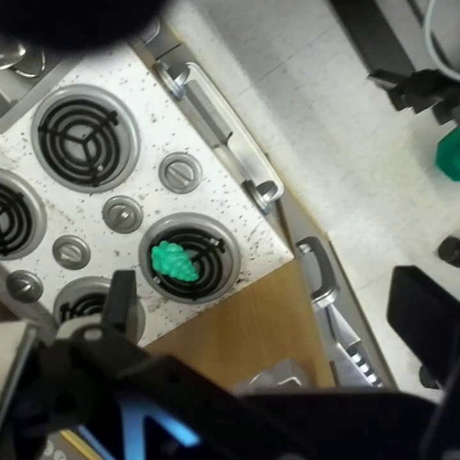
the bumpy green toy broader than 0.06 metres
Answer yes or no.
no
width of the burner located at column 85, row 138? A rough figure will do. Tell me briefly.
Maybe 0.13 metres.
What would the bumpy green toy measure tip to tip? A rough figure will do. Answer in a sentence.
That's around 0.06 metres.
